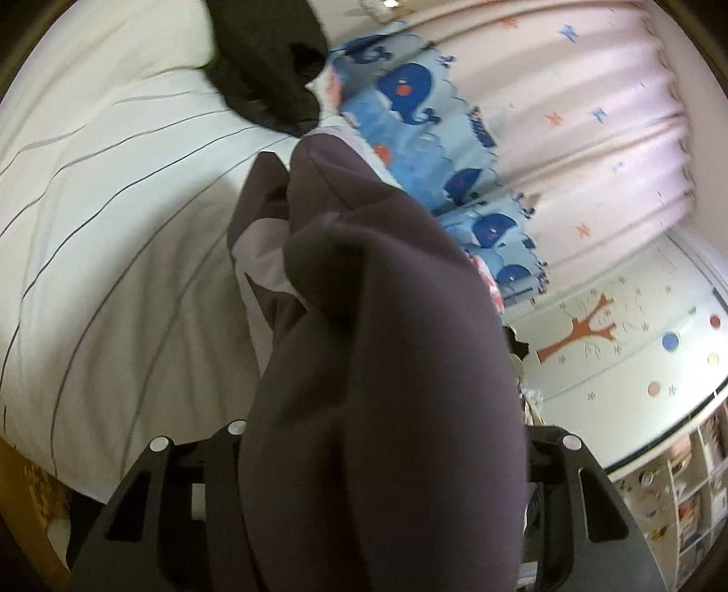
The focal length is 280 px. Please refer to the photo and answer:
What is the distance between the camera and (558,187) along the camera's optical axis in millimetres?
959

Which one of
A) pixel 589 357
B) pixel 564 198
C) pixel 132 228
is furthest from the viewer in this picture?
pixel 589 357

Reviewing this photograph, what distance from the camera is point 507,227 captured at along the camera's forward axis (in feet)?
3.588

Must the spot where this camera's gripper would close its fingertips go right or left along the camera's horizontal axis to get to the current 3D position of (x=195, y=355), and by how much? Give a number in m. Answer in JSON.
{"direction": "left", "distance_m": 0.128}

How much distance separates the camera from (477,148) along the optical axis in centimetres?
97.0

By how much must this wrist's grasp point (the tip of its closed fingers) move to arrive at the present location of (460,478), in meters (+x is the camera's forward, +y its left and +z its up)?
(-0.086, -0.019, 0.001)

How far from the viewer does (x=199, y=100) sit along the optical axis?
0.933 feet

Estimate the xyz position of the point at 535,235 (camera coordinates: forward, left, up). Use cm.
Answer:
(117.4, -84.5, 34.3)

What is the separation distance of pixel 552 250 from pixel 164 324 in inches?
62.87

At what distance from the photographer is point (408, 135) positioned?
940 millimetres

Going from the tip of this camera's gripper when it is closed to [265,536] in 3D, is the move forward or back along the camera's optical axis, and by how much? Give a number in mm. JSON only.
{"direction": "back", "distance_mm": 88}

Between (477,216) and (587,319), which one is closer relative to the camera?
(477,216)

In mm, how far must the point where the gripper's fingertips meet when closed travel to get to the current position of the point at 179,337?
147

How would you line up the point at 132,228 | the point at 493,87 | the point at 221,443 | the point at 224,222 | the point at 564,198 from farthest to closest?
the point at 564,198
the point at 493,87
the point at 224,222
the point at 132,228
the point at 221,443

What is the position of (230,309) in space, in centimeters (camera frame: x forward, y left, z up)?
(23.1, 12.0, -0.5)

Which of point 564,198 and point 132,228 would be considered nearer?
point 132,228

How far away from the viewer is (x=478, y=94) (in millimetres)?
809

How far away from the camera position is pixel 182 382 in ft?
0.539

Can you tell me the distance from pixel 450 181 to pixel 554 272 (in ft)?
2.756

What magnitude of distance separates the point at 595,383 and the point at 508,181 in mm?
1167

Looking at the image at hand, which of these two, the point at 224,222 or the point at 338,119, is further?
the point at 338,119

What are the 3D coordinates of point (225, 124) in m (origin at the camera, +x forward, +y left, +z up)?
(0.332, 0.217, 0.282)

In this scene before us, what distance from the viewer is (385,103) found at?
33.22 inches

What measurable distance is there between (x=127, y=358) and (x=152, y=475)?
12.9 centimetres

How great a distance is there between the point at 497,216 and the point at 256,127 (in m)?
1.011

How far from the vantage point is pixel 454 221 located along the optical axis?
110.2 centimetres

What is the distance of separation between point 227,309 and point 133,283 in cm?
9.0
